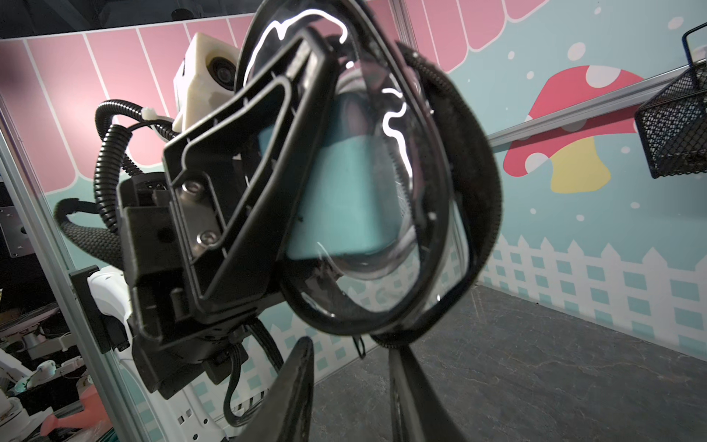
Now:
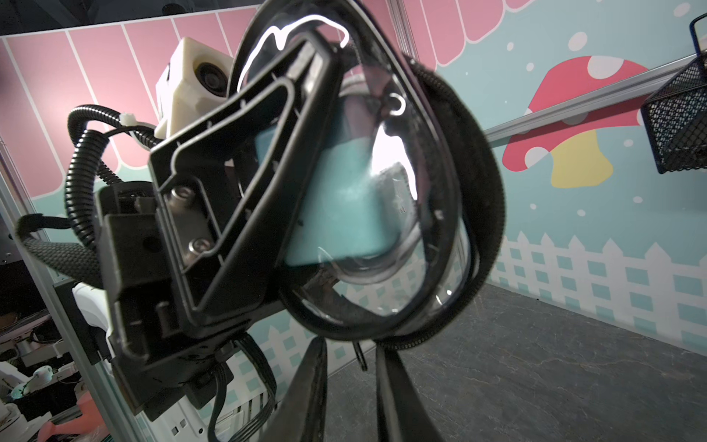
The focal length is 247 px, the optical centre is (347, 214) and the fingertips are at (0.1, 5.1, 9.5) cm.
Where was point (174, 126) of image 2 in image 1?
[188, 120]
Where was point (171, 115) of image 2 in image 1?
[186, 109]
